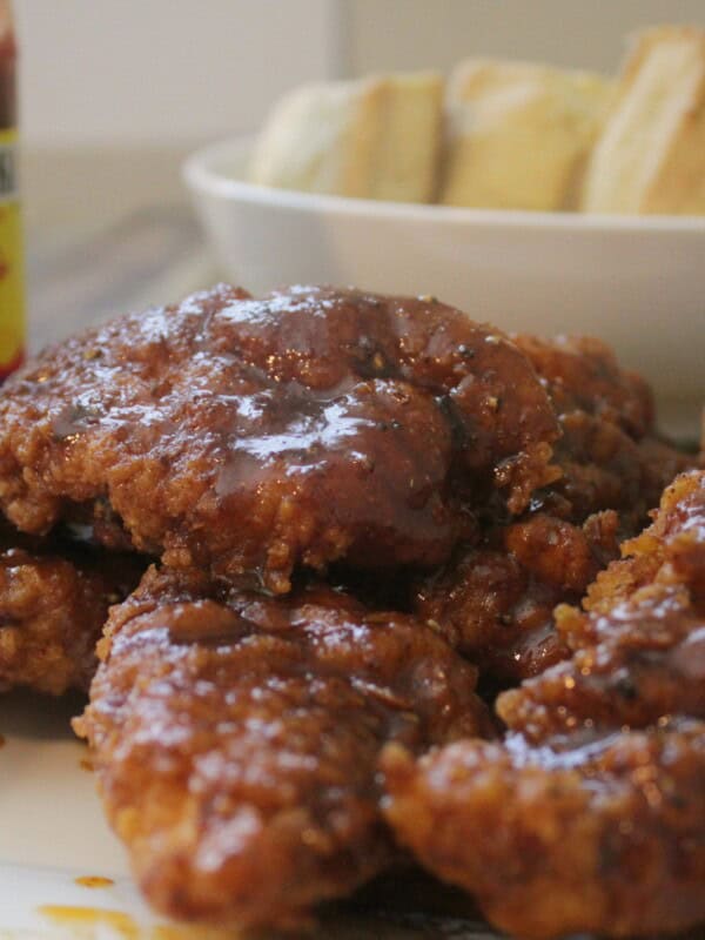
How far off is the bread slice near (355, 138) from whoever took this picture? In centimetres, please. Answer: 54.5 centimetres
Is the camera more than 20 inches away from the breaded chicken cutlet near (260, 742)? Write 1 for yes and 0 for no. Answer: 0
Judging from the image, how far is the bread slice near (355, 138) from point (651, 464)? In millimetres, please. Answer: 177 millimetres
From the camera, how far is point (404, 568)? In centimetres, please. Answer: 36.5 centimetres
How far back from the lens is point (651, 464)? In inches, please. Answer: 16.2 inches
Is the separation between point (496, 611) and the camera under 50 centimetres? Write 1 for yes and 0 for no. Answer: 1
